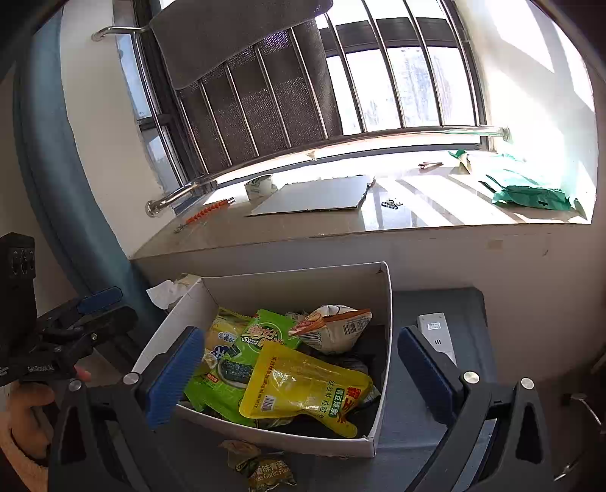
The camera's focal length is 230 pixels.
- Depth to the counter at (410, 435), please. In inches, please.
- It's about 7.3 inches away.
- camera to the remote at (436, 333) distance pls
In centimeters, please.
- It's 26.8 centimeters away.
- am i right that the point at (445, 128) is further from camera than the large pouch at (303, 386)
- yes
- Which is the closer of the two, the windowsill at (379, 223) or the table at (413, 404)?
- The table is nearer.
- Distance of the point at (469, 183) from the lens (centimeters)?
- Estimated at 38.3 centimeters.
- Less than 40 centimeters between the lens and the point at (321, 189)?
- no
